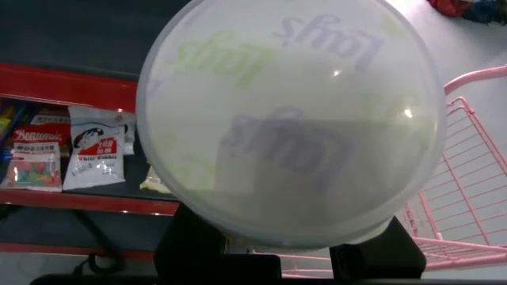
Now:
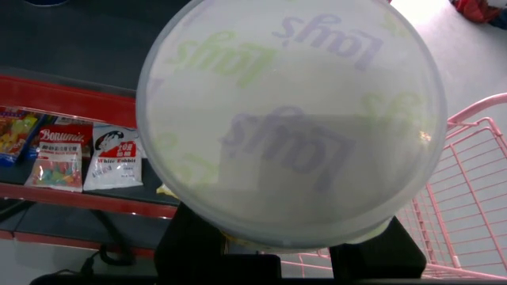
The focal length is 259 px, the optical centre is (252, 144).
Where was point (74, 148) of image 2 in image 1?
[52, 147]
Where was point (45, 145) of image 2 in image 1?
[20, 145]
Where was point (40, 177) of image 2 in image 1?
[16, 179]
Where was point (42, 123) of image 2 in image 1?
[16, 124]
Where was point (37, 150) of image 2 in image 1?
[12, 151]
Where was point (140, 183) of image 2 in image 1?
[122, 179]
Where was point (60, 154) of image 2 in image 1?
[37, 154]
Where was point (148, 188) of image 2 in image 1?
[131, 184]
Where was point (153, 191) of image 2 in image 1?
[136, 187]
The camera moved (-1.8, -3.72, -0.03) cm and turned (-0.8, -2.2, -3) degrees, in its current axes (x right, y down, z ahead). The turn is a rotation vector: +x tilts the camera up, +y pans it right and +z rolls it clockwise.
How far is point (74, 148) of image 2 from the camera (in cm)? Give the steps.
In image 1: (52, 147)
Lens distortion: small
With the camera's turn undone = (52, 147) rotated by (0.8, 2.2, 3) degrees = (68, 133)
Parallax in y = 133 - 148 = -15 px
Pixels from centre = 133 - 144 = -11 px
Depth = (focal length · move down - pixels from centre · move ahead) / parallax = (259 · (-3.72) - (-11) · (-0.03)) / (-15) = (-963.48 - 0.33) / (-15) = -963.81 / (-15) = 64.3 cm
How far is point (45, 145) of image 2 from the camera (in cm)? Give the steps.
In image 1: (20, 145)
Lens distortion: small
With the camera's turn undone = (20, 145) rotated by (0.8, 2.2, 3) degrees = (38, 130)
Parallax in y = 130 - 145 = -15 px
Pixels from centre = 130 - 144 = -14 px
Depth = (focal length · move down - pixels from centre · move ahead) / parallax = (259 · (-3.72) - (-14) · (-0.03)) / (-15) = (-963.48 - 0.42) / (-15) = -963.9 / (-15) = 64.3 cm
